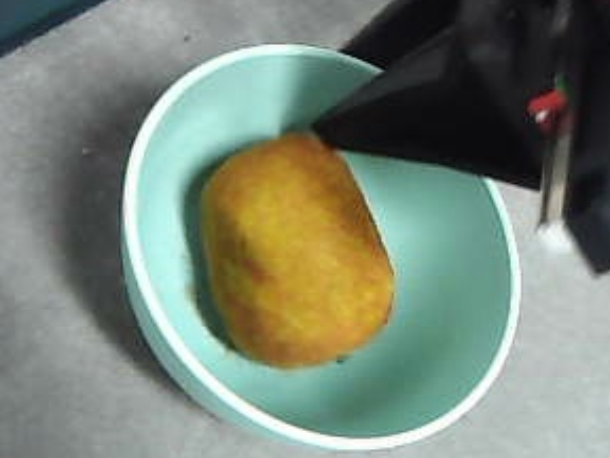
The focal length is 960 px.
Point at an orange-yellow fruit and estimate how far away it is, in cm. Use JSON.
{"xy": [299, 263], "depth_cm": 27.5}
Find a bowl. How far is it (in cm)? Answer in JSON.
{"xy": [392, 393], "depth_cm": 29.7}
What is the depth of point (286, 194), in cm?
28.2
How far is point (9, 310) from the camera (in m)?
0.28
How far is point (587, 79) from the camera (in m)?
0.23
